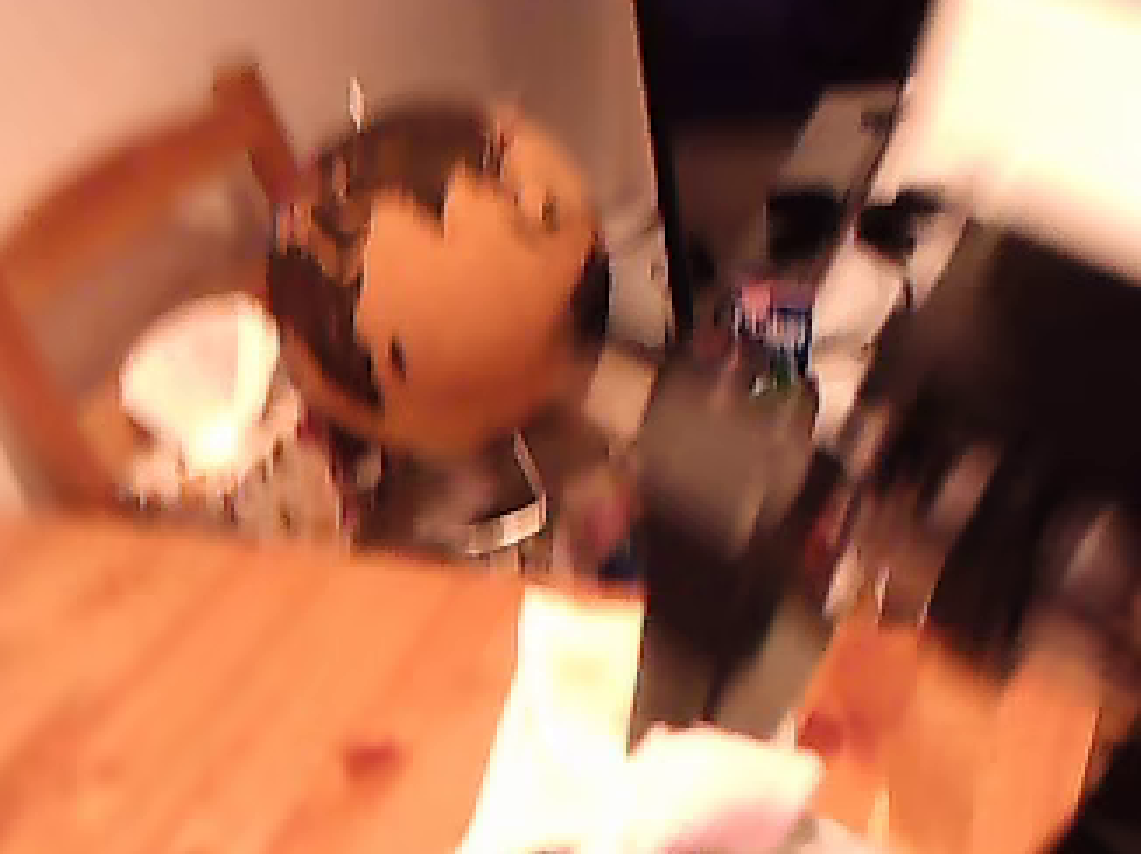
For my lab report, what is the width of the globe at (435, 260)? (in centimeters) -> 23.2cm
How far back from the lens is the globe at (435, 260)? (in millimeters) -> 1036mm
